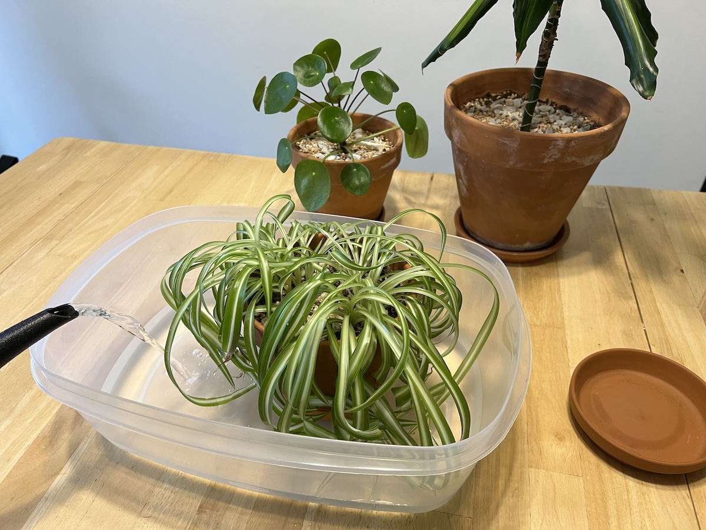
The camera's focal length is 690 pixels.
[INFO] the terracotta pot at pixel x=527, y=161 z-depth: 28.8 inches
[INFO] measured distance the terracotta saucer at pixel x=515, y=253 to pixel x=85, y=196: 22.0 inches
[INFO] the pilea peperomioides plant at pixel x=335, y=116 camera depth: 28.9 inches
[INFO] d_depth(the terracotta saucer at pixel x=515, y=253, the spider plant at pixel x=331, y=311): 9.3 inches
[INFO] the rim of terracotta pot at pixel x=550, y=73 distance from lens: 32.7 inches
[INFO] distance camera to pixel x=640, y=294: 30.4 inches
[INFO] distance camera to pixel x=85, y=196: 36.0 inches
